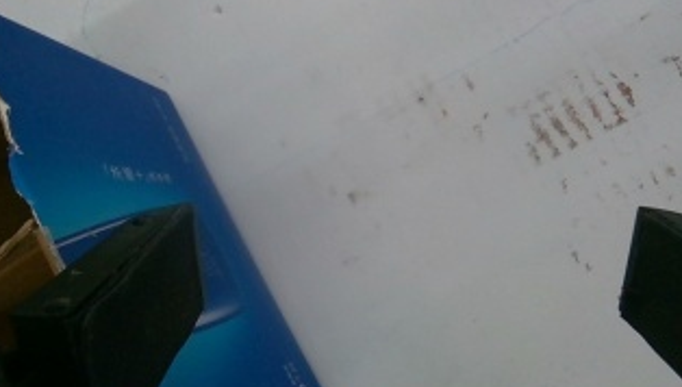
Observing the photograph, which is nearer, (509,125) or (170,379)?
(170,379)

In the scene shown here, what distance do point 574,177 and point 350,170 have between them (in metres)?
0.14

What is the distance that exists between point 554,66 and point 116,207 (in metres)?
0.26

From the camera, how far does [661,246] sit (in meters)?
0.07

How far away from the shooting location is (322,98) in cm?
31.1

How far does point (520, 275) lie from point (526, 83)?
0.12 m

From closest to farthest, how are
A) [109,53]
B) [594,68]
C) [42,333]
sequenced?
[42,333]
[594,68]
[109,53]

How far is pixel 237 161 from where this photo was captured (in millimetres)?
320

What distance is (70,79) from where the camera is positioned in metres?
0.22

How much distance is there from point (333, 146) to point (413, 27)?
9.3 cm

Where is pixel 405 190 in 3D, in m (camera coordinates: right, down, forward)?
(0.041, -0.002, 0.302)

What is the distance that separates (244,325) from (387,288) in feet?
0.31

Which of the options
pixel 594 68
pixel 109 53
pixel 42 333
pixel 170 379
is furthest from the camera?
pixel 109 53

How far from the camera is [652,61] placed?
0.907 ft

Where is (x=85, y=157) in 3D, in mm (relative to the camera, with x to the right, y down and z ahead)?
(-107, -15, 202)

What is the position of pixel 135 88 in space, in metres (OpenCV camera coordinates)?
(-0.121, -0.063, 0.285)

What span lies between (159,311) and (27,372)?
0.078 feet

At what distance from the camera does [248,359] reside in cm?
24.3

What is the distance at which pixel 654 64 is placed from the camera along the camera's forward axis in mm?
276

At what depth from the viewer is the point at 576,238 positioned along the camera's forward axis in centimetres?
28.4

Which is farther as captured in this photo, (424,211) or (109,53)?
(109,53)

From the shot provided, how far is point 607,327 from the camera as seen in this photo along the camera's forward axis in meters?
0.28
